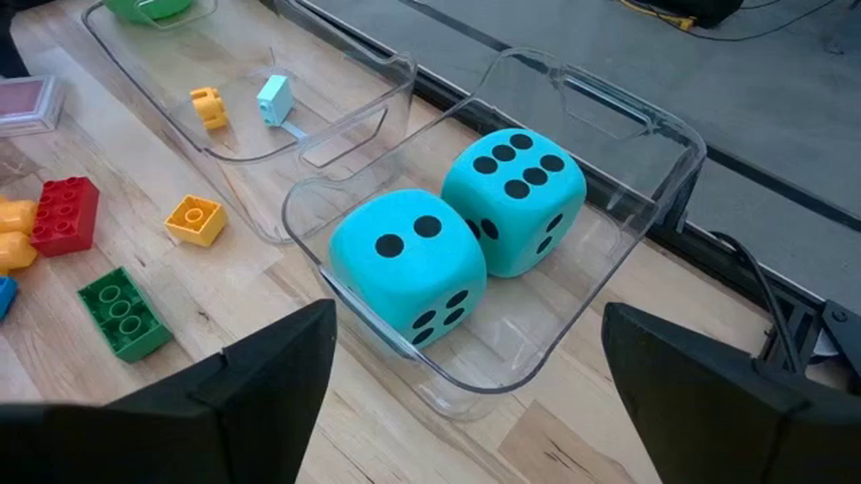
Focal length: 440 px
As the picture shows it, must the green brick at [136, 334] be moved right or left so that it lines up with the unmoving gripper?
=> right
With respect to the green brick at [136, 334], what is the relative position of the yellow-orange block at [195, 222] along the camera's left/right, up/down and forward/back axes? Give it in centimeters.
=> right: 1.0 centimeters, up: 7.8 centimeters, forward: 5.6 centimeters
